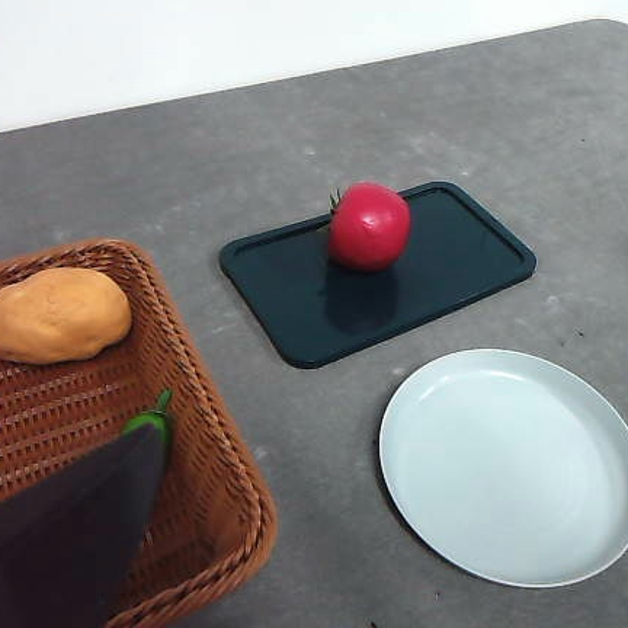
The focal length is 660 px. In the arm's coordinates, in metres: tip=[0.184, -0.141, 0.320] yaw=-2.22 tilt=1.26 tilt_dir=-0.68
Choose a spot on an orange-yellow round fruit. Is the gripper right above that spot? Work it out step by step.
Orange-yellow round fruit: at (57, 314)
Where the gripper would land: below the picture
Gap right in the picture ≈ -0.216 m
Gap up in the picture ≈ 0.255 m
Picture right, in the arm's axes = (cos(yaw), sin(yaw)) = (cos(-2.22), sin(-2.22)) = (-0.605, -0.797)
Picture up, in the arm's axes = (-sin(yaw), cos(yaw)) = (0.797, -0.605)
Move = gap right · picture right + gap up · picture up = -0.216 · (-0.605, -0.797) + 0.255 · (0.797, -0.605) = (0.334, 0.018) m
Target = tip + move = (0.184, -0.141) + (0.334, 0.018) = (0.518, -0.123) m
Length of the move = √(0.334² + 0.018²) = 0.334 m
Lined up (within 0.02 m)? 0.334 ≥ 0.02, so no
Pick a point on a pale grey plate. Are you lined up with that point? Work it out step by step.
Pale grey plate: at (513, 467)
Where the gripper would land: below the picture
Gap right in the picture ≈ 0.099 m
Gap up in the picture ≈ 0.209 m
Picture right, in the arm's axes = (cos(yaw), sin(yaw)) = (cos(-2.22), sin(-2.22)) = (-0.605, -0.797)
Picture up, in the arm's axes = (-sin(yaw), cos(yaw)) = (0.797, -0.605)
Move = gap right · picture right + gap up · picture up = 0.099 · (-0.605, -0.797) + 0.209 · (0.797, -0.605) = (0.107, -0.205) m
Target = tip + move = (0.184, -0.141) + (0.107, -0.205) = (0.291, -0.346) m
Length of the move = √(0.107² + (-0.205)²) = 0.231 m
Lined up (within 0.02 m)? 0.231 ≥ 0.02, so no
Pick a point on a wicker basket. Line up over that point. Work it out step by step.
Wicker basket: at (211, 483)
Where the gripper would land: below the picture
Gap right in the picture ≈ -0.098 m
Gap up in the picture ≈ 0.158 m
Picture right, in the arm's axes = (cos(yaw), sin(yaw)) = (cos(-2.22), sin(-2.22)) = (-0.605, -0.797)
Picture up, in the arm's axes = (-sin(yaw), cos(yaw)) = (0.797, -0.605)
Move = gap right · picture right + gap up · picture up = -0.098 · (-0.605, -0.797) + 0.158 · (0.797, -0.605) = (0.185, -0.017) m
Target = tip + move = (0.184, -0.141) + (0.185, -0.017) = (0.369, -0.158) m
Length of the move = √(0.185² + (-0.017)²) = 0.186 m
Lined up already (within 0.02 m)? 0.186 ≥ 0.02, so no
